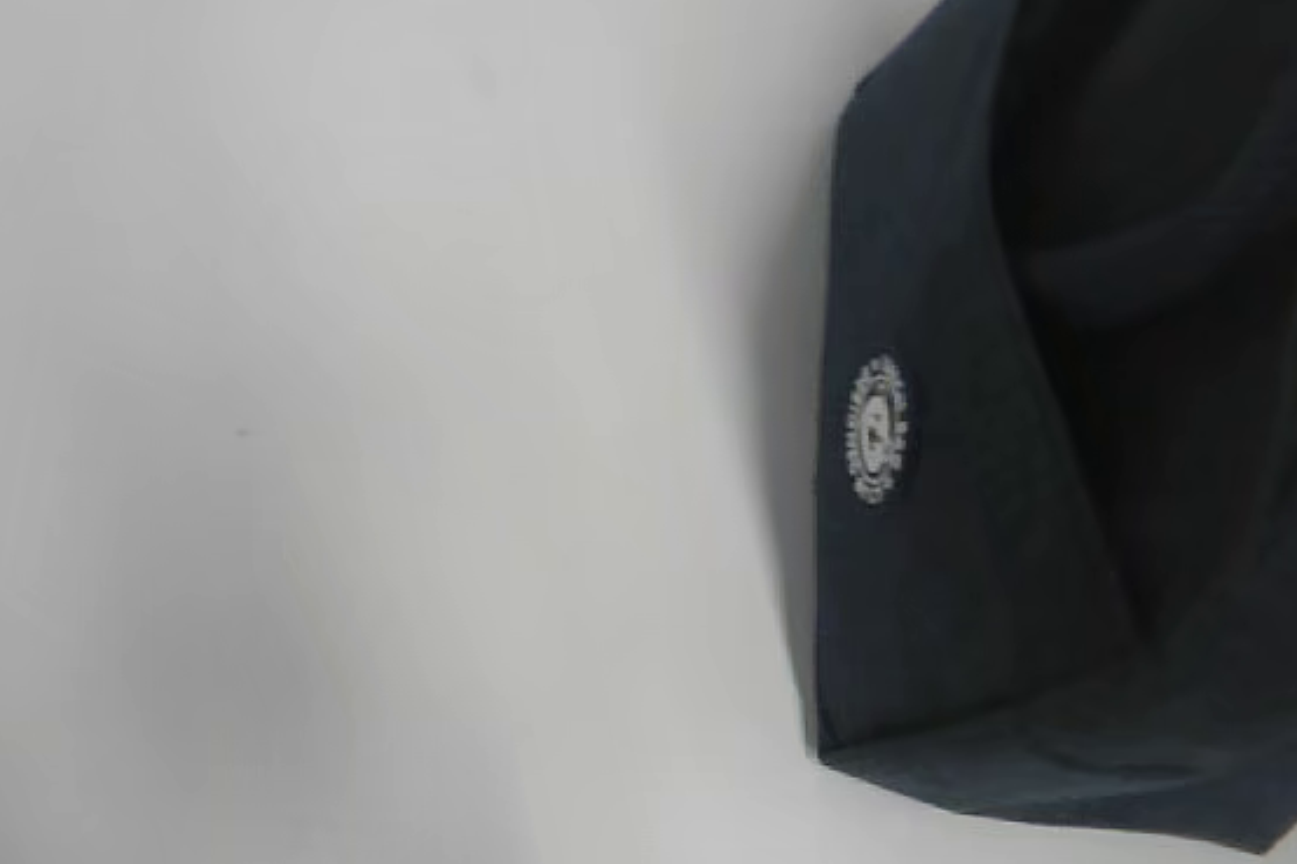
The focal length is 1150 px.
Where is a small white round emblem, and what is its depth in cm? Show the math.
Position in the image: (881, 403)
Opposite edges: (877, 359), (877, 504)
Size in pixels = 504 − 359 = 145 px
True size ≈ 3.4 cm
Depth = focal length × true size ÷ size in pixels = 1150 × 3.4 ÷ 145 = 27.0 cm
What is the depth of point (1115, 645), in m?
0.18
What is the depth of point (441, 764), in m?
0.27
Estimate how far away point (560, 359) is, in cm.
32.1
